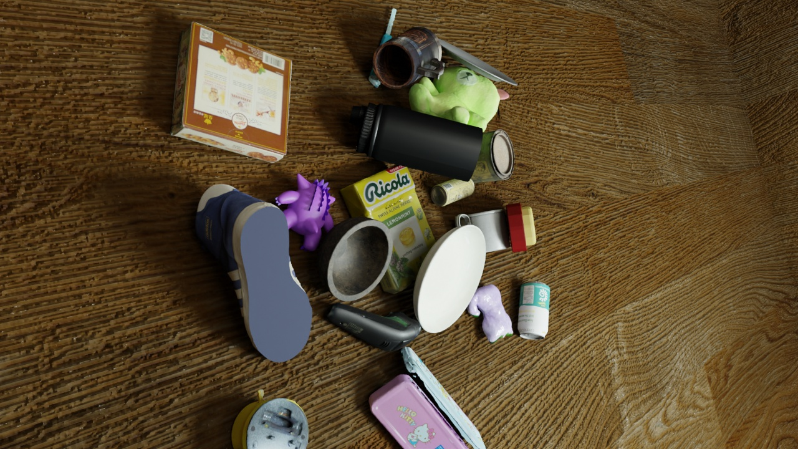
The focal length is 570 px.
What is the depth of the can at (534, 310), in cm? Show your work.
Opposite edges: (535, 281), (532, 339)
Real span across the view ≈ 10.8 cm
Span in pixels = √((535 - 532)² + (339 - 281)²) = 58 px
Depth = focal length × real span / span in pixels = 570 × 10.8 / 58 = 106.1 cm
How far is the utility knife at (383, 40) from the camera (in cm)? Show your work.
Opposite edges: (392, 8), (374, 87)
Real span across the view ≈ 13.8 cm
Span in pixels = √((392 - 374)² + (87 - 8)²) = 81 px
Depth = focal length × real span / span in pixels = 570 × 13.8 / 81 = 97.1 cm
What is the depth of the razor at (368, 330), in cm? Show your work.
Opposite edges: (326, 317), (420, 332)
Real span across the view ≈ 13.8 cm
Span in pixels = √((420 - 326)² + (332 - 317)²) = 95 px
Depth = focal length × real span / span in pixels = 570 × 13.8 / 95 = 82.8 cm
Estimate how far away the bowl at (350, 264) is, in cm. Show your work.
Opposite edges: (355, 217), (355, 300)
Real span across the view ≈ 11.6 cm
Span in pixels = 300 - 217 = 83 px
Depth = focal length × real span / span in pixels = 570 × 11.6 / 83 = 79.7 cm
